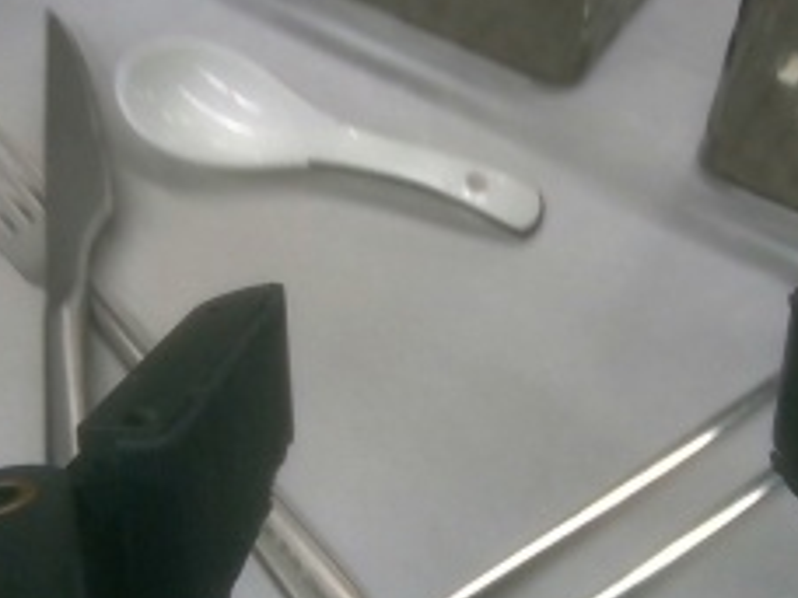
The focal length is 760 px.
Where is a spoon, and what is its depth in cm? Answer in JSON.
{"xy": [302, 131], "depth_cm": 24.4}
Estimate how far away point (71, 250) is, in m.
0.215
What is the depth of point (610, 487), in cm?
18.3
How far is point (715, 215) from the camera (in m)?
0.221
